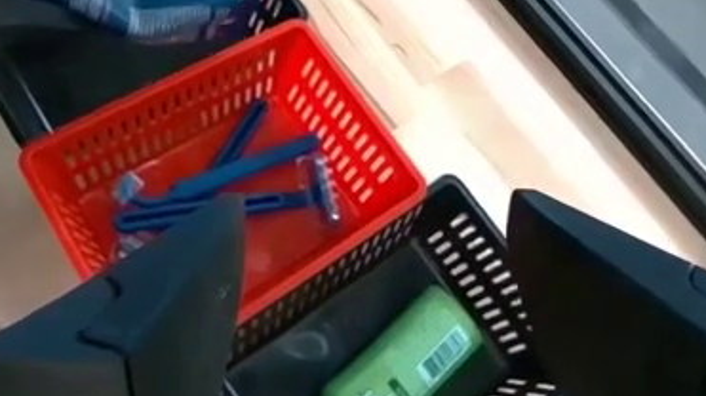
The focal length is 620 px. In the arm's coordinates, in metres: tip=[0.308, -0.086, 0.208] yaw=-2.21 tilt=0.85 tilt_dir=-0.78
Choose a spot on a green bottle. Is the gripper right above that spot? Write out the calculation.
Green bottle: at (392, 372)
Where the gripper would land: (283, 368)
Offset right in the image: about 0.050 m
Offset up in the image: about -0.003 m
Image right, in the arm's axes = (cos(yaw), sin(yaw)) = (cos(-2.21), sin(-2.21)) = (-0.597, -0.803)
Image up, in the arm's axes = (-sin(yaw), cos(yaw)) = (0.803, -0.597)
Move = offset right * image right + offset up * image up = 0.050 * (-0.597, -0.803) + (-0.003) * (0.803, -0.597) = (-0.032, -0.038) m
New position = tip + move = (0.308, -0.086) + (-0.032, -0.038) = (0.276, -0.124) m
Distance to move = sqrt((-0.032)^2 + (-0.038)^2) = 0.050 m
Lined up (within 0.02 m)? 0.050 >= 0.02, so no
